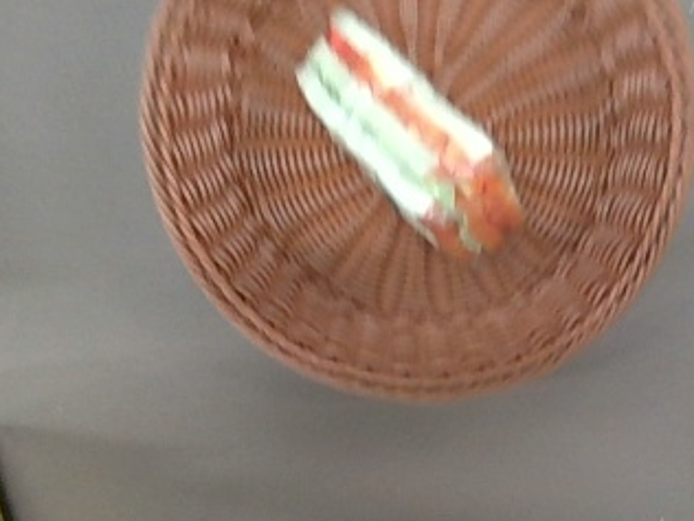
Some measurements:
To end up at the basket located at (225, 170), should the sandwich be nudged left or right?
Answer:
Left.
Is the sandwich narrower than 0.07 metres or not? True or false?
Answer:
True.
